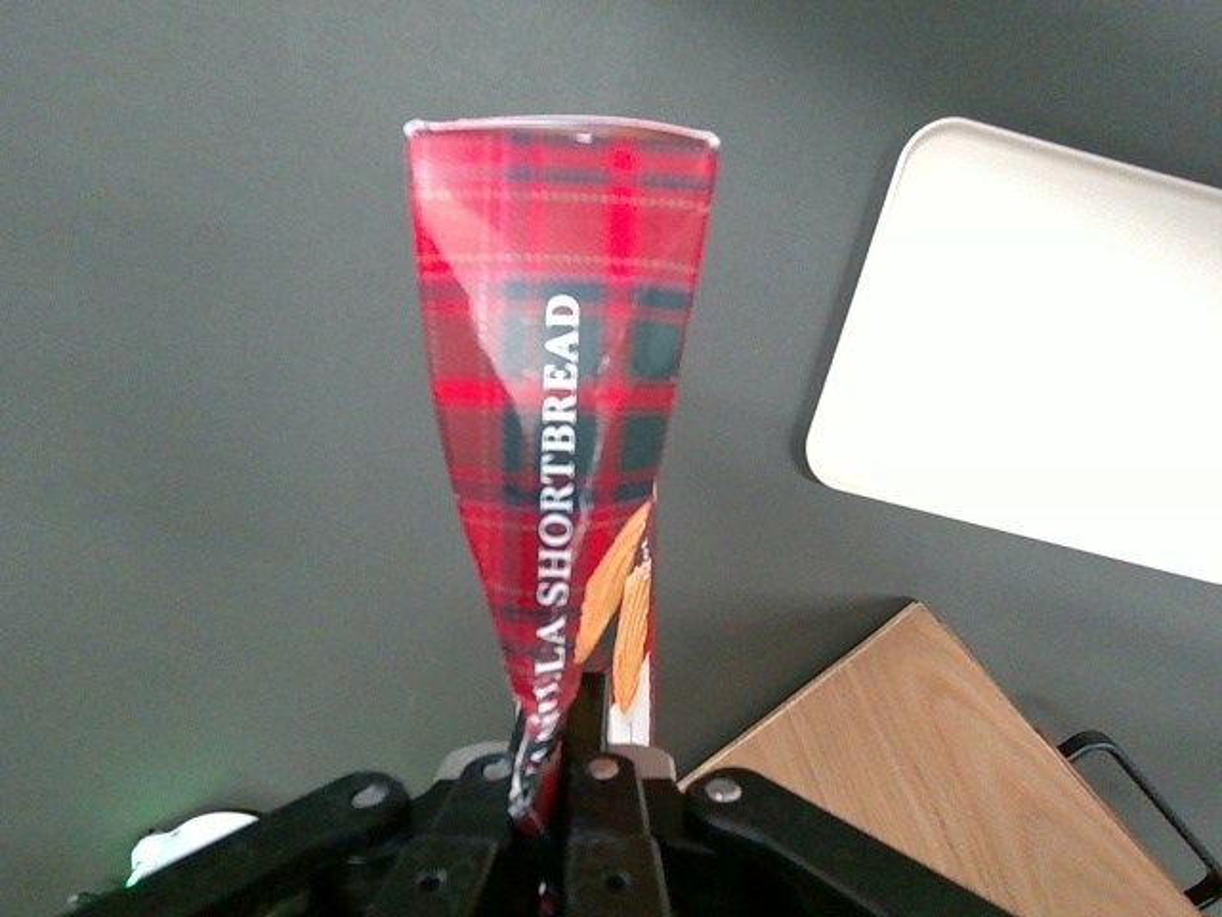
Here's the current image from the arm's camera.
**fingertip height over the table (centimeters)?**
about 40.2 centimetres

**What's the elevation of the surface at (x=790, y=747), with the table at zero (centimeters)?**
about 5.8 centimetres

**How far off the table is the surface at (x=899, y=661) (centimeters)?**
about 5.2 centimetres

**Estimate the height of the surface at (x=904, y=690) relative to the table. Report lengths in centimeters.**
about 8.0 centimetres

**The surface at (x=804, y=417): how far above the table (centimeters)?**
about 0.0 centimetres

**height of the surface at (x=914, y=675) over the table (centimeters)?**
about 7.5 centimetres

